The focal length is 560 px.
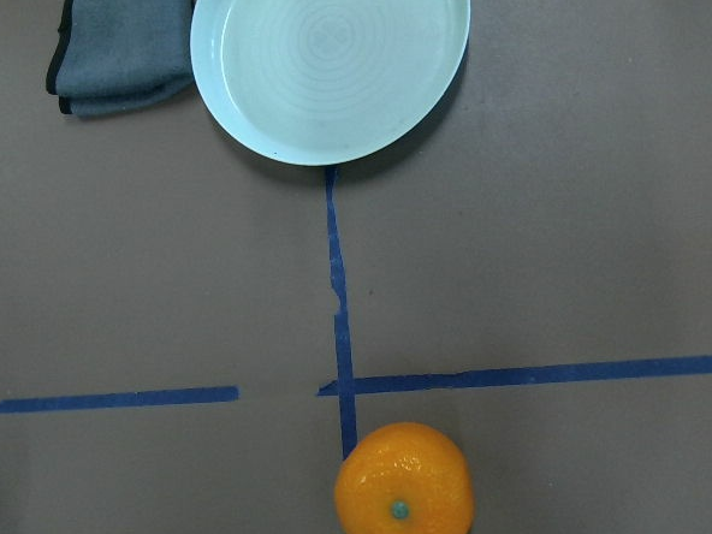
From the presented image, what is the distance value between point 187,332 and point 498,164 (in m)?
0.231

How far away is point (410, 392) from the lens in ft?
1.110

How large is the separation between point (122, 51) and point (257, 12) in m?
0.099

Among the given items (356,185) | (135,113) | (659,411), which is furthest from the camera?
(135,113)

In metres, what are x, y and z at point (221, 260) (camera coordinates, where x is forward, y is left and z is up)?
(0.376, 0.090, 0.004)

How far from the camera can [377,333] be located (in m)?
0.347

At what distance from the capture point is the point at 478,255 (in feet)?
1.108

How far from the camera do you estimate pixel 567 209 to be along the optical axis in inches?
12.94

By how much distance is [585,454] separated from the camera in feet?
1.027

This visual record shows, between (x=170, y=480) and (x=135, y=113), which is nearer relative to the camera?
(x=170, y=480)

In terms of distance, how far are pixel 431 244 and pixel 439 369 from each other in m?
0.077

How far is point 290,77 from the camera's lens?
1.228 feet

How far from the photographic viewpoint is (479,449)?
0.326 meters

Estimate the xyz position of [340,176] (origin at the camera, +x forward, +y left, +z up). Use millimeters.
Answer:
(363, 10, 59)

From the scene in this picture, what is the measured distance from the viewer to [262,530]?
351mm

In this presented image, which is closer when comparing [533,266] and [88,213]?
[533,266]

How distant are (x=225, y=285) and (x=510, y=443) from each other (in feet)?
0.674

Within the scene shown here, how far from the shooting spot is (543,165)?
13.17 inches

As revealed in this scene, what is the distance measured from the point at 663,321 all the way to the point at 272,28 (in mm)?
310

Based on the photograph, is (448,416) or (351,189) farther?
(351,189)

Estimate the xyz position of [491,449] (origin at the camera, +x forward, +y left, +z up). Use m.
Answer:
(0.324, -0.079, -0.107)

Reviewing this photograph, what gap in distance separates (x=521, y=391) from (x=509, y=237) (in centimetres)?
9.1

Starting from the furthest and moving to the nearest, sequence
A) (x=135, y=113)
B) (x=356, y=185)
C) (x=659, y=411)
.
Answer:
1. (x=135, y=113)
2. (x=356, y=185)
3. (x=659, y=411)
